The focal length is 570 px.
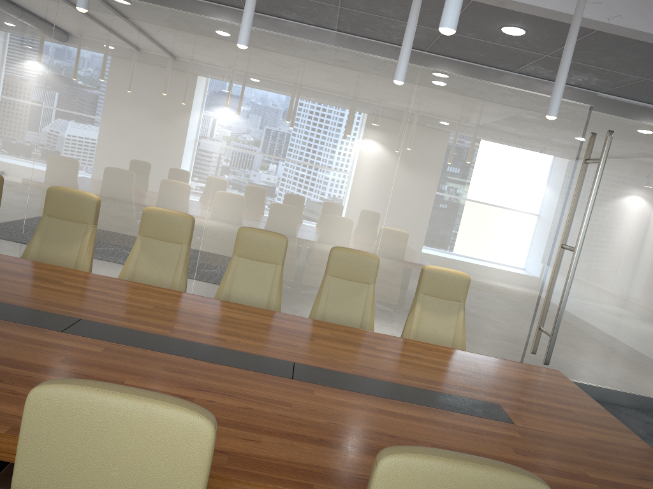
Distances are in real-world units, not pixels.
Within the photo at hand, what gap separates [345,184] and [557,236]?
8.27 ft

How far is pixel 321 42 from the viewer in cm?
620

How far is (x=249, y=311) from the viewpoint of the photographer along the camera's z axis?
4086 millimetres

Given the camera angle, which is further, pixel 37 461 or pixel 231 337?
pixel 231 337

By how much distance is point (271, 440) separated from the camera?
2275mm

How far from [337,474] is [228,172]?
186 inches

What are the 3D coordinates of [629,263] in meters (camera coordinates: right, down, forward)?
(3.56, 0.23, 6.64)

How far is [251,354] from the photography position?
10.5 feet

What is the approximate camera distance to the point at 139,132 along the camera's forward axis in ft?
20.7

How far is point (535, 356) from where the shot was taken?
6771mm

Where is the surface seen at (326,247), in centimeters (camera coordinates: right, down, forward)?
(0, 3, 652)

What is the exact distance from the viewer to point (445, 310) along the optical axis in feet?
15.9

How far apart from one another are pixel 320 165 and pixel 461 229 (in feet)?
5.84

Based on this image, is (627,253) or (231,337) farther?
(627,253)

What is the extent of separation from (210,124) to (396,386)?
4.14 m

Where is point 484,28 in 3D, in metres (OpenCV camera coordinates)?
(1.38, -1.89, 4.94)

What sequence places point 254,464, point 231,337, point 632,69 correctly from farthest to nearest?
1. point 632,69
2. point 231,337
3. point 254,464

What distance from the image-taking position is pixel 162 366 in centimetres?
277

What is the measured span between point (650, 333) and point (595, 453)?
4.62 metres

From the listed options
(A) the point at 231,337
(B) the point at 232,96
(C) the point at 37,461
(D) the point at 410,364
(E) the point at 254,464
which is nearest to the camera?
(C) the point at 37,461

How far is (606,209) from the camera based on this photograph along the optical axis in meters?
6.55

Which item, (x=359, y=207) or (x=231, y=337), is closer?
(x=231, y=337)

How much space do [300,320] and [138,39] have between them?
3.94m
